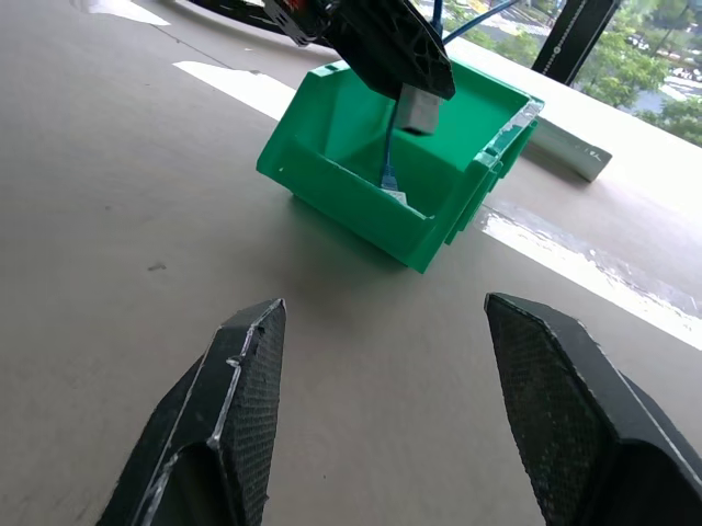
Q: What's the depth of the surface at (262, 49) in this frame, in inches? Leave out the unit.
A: 17
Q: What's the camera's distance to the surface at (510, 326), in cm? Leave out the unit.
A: 9
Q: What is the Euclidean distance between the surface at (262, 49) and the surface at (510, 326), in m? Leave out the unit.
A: 0.44
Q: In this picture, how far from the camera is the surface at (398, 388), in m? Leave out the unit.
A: 0.21
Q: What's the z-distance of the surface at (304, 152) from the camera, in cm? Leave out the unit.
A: 25
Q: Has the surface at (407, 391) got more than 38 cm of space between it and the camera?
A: No.
